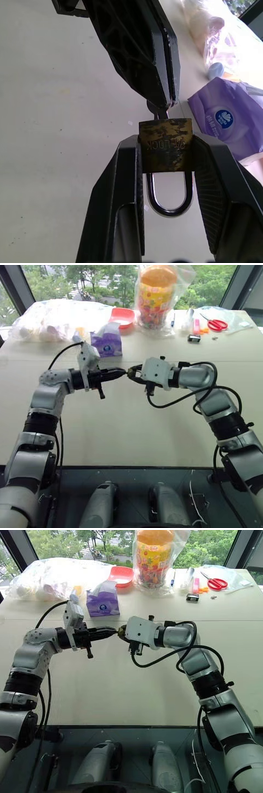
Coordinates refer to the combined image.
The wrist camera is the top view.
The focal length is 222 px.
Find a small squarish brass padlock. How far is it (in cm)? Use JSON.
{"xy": [166, 144], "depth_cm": 9.5}
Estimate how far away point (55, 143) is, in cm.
18.7
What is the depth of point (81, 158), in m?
0.195
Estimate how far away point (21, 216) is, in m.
0.147
